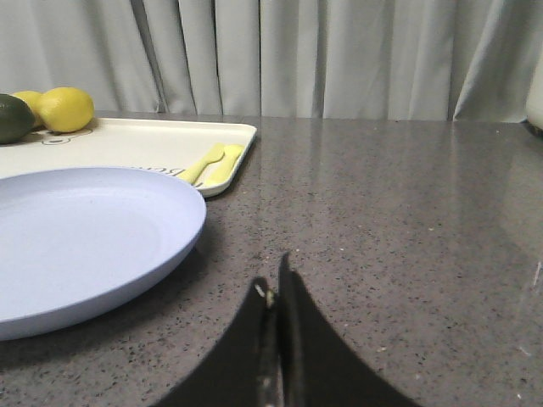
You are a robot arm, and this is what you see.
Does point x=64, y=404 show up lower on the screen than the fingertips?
yes
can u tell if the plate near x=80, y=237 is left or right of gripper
left
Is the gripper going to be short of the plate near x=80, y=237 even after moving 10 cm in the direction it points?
yes
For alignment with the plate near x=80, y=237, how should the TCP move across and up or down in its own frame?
left: 15.3 cm, down: 7.8 cm
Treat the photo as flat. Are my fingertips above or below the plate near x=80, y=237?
below
